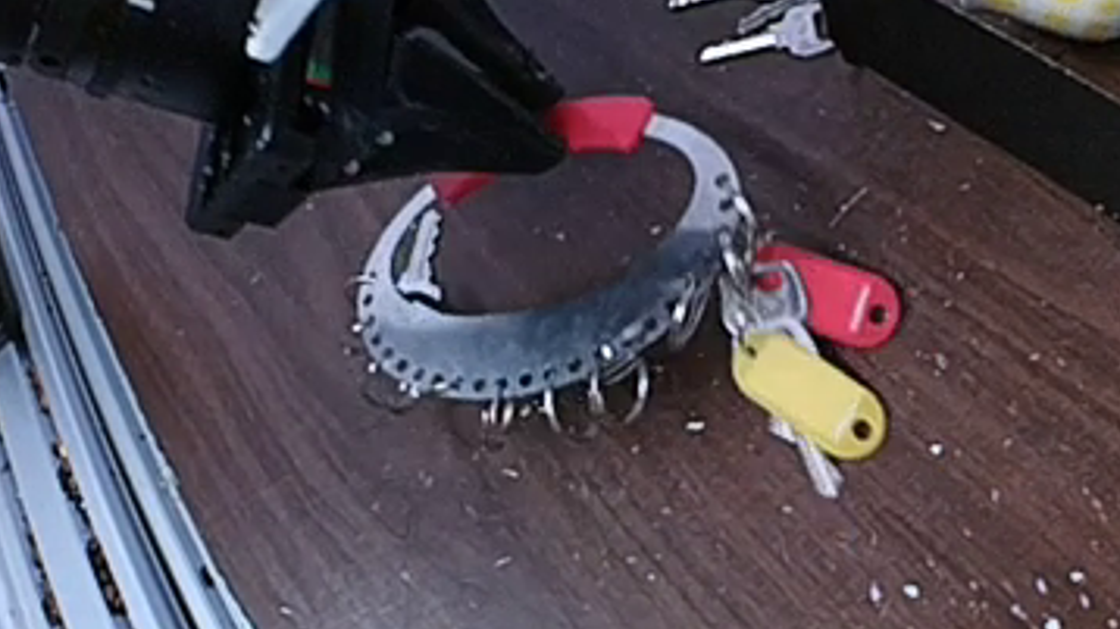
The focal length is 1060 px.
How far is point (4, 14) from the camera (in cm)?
20.8
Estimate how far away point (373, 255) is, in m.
0.380
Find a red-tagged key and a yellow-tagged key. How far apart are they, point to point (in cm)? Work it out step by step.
Red-tagged key: at (852, 301), depth ≈ 31.5 cm
Yellow-tagged key: at (833, 411), depth ≈ 30.1 cm
Gap across the image ≈ 3.3 cm
Depth gap = 31.5 - 30.1 = 1.4 cm
Distance = sqrt(gap across the image^2 + depth gap^2) = sqrt(3.3^2 + 1.4^2) = 3.6 cm
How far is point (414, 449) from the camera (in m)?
0.348
